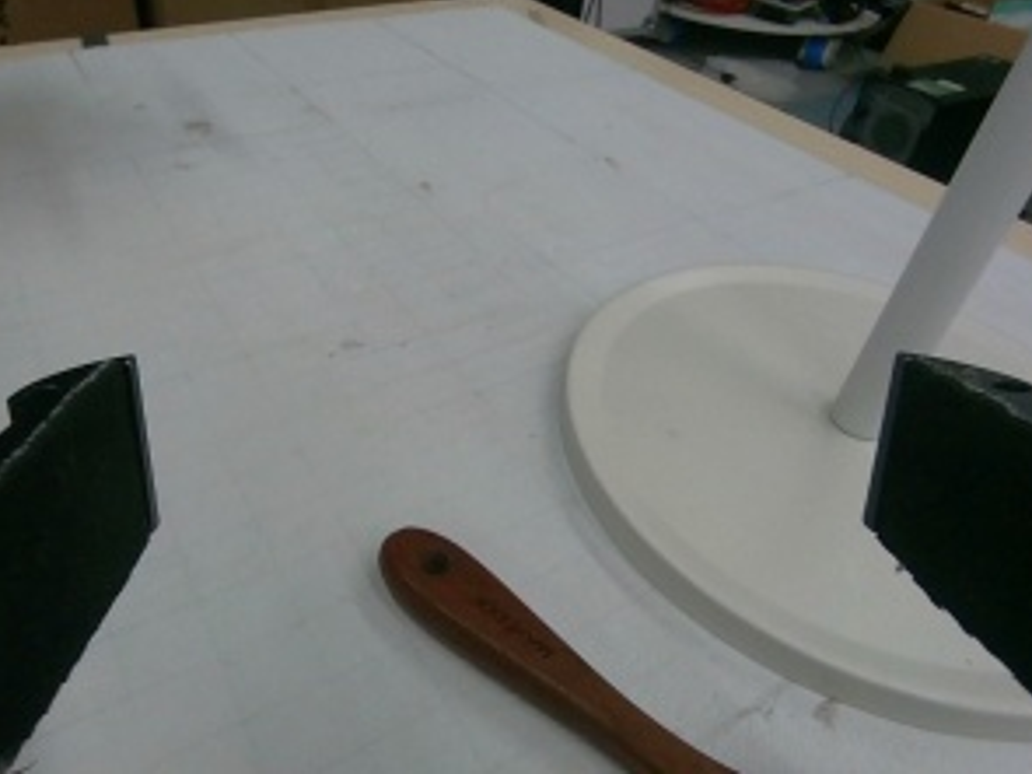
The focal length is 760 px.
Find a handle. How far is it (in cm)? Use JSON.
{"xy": [446, 586], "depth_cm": 20.6}
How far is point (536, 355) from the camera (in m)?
0.304
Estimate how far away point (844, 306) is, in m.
0.315
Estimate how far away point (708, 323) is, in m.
0.301
